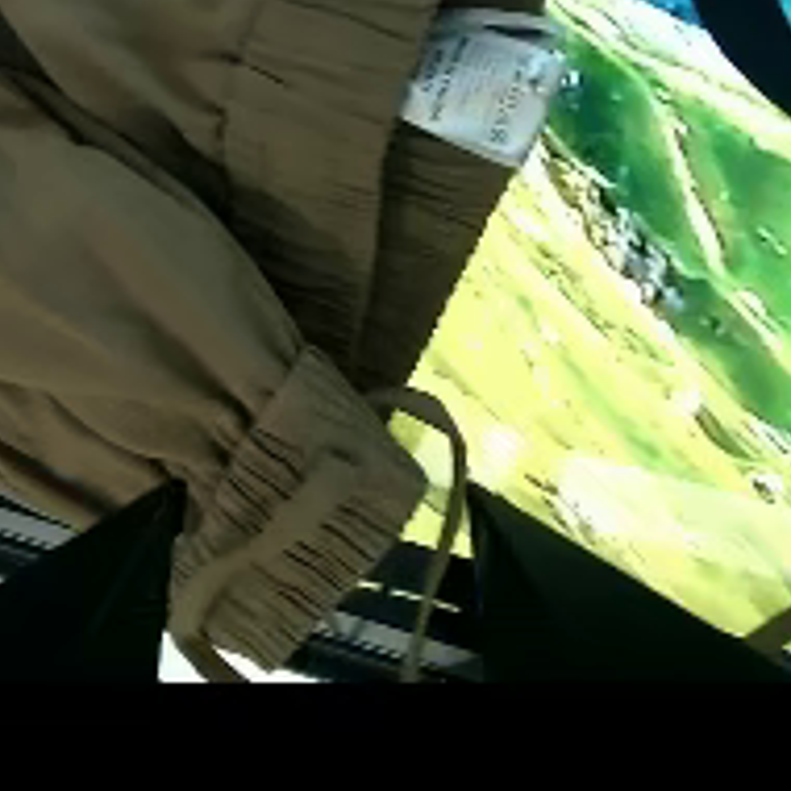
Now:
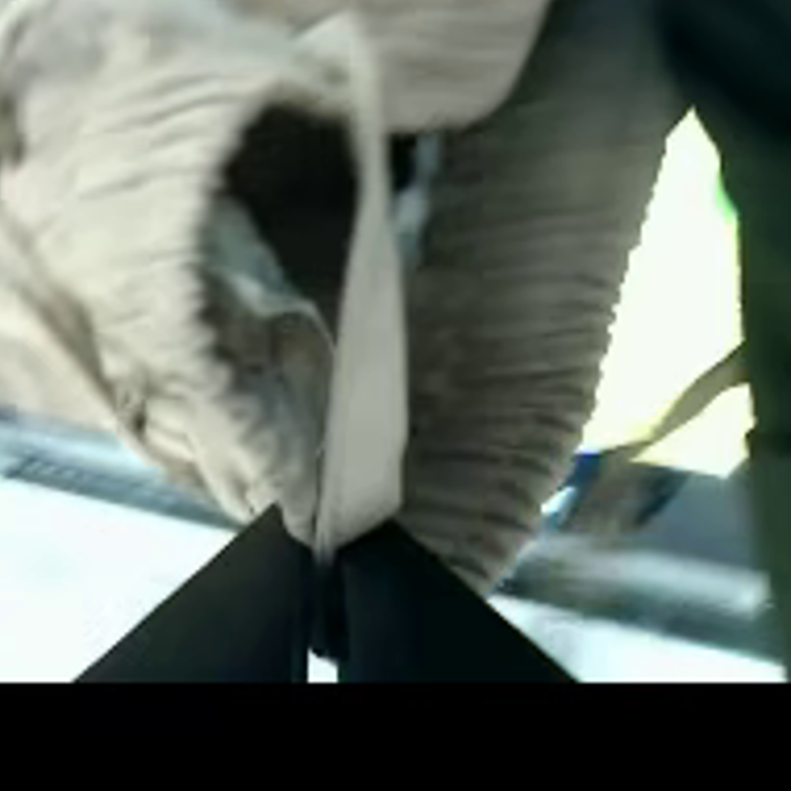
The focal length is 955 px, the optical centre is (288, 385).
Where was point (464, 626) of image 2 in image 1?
on the gripper
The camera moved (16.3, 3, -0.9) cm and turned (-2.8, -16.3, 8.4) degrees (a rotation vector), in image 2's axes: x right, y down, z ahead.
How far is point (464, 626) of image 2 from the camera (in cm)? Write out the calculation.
Match in image 1: it moves with the camera, so can't triangulate
Estimated depth ≈ 11.0 cm
